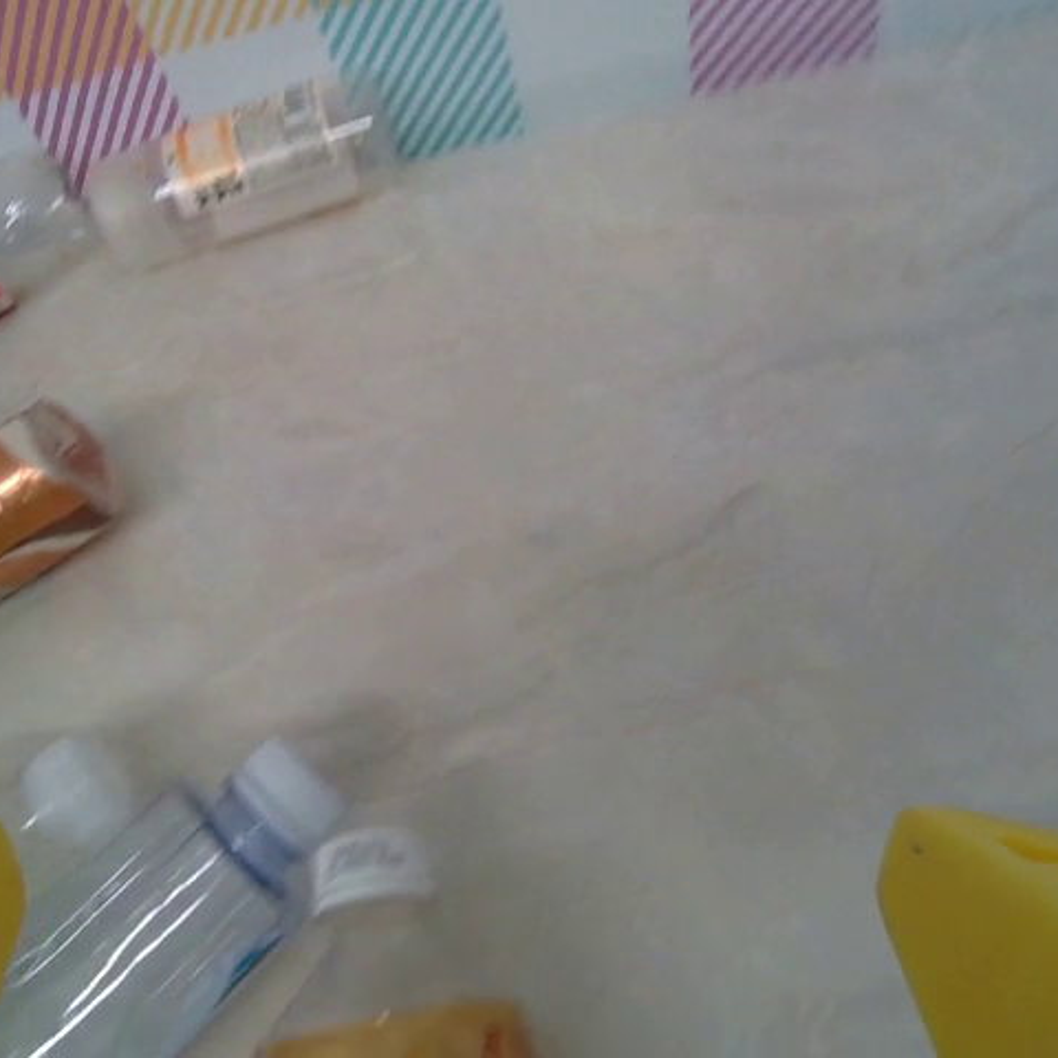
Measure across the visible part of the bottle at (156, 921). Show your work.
Physical span ≈ 5.5 cm
Edges: (93, 858), (227, 992)
Span in the image = √((227 - 93)² + (992 - 858)²) = 190 px
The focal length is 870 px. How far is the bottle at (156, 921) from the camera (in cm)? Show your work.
Depth = focal length × physical span / span in the image = 870 × 5.5 / 190 = 25.2 cm
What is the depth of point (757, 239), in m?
0.364
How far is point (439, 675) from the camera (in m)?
0.290
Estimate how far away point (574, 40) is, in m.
0.425
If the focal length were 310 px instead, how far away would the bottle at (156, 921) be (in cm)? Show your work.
Depth = focal length × physical span / span in the image = 310 × 5.5 / 190 = 9.0 cm
